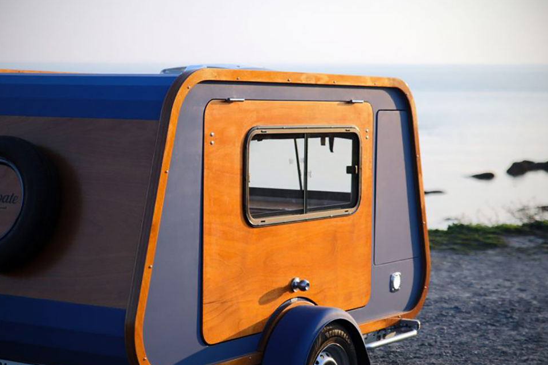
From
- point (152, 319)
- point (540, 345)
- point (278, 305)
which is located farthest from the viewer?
point (540, 345)

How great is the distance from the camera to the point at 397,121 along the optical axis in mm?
7047

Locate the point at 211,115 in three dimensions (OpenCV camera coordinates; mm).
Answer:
(-374, -396, 5200)

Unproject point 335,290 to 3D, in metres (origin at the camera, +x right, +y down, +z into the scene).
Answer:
(0.45, 0.79, 6.35)

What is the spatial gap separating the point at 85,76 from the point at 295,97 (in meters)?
1.41

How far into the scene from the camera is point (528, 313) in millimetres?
9660

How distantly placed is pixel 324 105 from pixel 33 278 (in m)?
2.36

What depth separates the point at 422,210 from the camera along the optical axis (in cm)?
725

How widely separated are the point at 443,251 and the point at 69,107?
8.79 metres

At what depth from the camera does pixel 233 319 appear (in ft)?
17.8

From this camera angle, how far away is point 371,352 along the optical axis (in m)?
8.29

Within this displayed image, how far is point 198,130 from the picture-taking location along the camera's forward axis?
202 inches

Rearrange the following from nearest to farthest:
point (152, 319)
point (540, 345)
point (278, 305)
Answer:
point (152, 319) < point (278, 305) < point (540, 345)

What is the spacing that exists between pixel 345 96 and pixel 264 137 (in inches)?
38.3

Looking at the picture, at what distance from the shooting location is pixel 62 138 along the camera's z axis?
5204mm

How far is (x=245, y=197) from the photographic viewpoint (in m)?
5.47

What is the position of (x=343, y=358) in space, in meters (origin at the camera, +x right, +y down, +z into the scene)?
(0.49, 1.24, 6.16)

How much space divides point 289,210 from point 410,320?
174 cm

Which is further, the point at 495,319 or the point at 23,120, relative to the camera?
the point at 495,319

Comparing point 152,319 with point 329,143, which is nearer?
point 152,319

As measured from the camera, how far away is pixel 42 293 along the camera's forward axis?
509cm

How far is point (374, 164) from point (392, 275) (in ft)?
3.04

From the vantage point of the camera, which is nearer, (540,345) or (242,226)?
(242,226)
